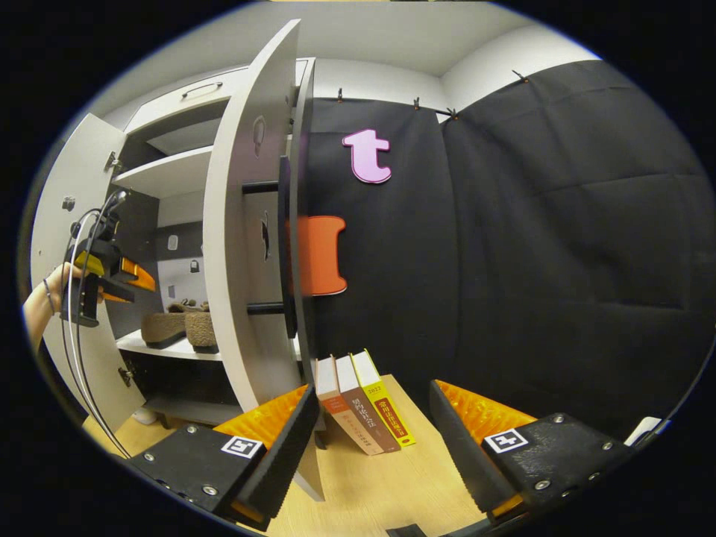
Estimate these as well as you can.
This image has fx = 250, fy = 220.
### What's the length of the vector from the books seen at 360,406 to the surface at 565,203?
About 81.6 cm, straight-line.

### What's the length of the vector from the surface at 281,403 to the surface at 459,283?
About 93.4 cm, straight-line.

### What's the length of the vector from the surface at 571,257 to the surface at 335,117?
About 105.9 cm, straight-line.

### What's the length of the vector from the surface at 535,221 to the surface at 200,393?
About 116.0 cm, straight-line.

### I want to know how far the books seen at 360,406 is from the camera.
Somewhere near 37.6 cm.

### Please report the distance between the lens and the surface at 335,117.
The depth is 82.1 cm.

